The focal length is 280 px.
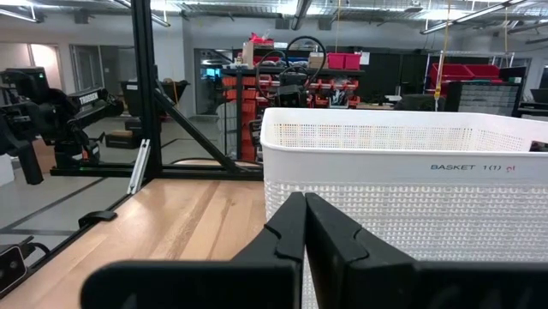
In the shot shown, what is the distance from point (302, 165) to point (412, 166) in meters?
0.070

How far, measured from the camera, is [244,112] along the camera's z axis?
2591 millimetres

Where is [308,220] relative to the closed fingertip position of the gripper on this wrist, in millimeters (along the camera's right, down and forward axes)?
(0, 1, -22)

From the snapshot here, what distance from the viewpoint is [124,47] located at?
4.990 metres

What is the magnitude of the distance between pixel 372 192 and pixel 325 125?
0.786ft

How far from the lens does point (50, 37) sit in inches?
192.72

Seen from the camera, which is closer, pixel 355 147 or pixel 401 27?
pixel 355 147

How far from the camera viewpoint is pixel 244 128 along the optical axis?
8.607 feet

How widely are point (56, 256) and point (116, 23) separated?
224.94 inches

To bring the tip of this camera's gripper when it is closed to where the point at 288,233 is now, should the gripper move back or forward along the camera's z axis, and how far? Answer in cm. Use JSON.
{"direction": "back", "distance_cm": 3.9}

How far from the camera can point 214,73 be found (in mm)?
5249

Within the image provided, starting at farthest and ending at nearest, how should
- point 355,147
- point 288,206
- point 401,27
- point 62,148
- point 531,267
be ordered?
point 401,27 → point 62,148 → point 355,147 → point 288,206 → point 531,267

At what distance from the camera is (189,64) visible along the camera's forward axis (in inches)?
205.33

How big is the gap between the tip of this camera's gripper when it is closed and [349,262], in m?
0.053

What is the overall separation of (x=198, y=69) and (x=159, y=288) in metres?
5.650

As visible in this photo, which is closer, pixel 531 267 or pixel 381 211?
pixel 531 267

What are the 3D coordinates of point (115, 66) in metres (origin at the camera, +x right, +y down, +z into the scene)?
(-2.969, -1.653, 5.108)

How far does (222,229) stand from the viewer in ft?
1.625

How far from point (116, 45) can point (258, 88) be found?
4118 millimetres

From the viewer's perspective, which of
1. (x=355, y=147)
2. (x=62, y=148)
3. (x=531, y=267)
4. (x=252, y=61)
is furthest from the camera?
(x=252, y=61)

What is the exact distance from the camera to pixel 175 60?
5.179 m

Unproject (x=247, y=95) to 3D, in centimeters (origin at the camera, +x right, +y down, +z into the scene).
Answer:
(-24.8, -54.3, 251.5)

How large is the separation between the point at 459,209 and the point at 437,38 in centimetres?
557.5

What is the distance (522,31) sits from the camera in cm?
472.9

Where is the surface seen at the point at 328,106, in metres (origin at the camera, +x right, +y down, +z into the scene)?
(0.414, -0.389, 2.170)

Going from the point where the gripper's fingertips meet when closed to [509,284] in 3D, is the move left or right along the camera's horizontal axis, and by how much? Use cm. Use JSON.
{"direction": "right", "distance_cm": 1.9}

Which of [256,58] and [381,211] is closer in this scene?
[381,211]
